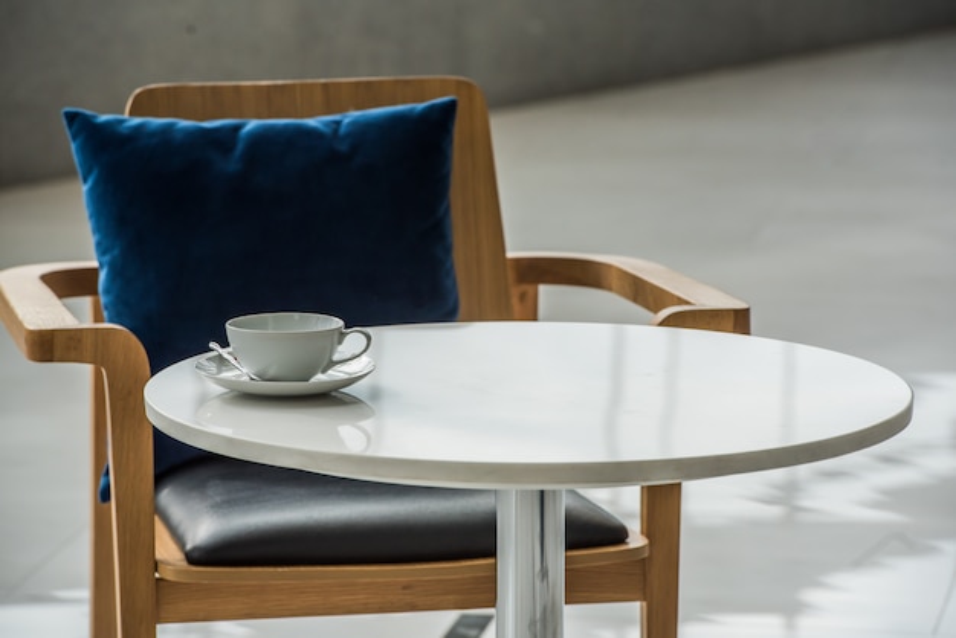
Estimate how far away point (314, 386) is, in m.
2.66
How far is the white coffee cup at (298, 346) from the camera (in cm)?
266.8
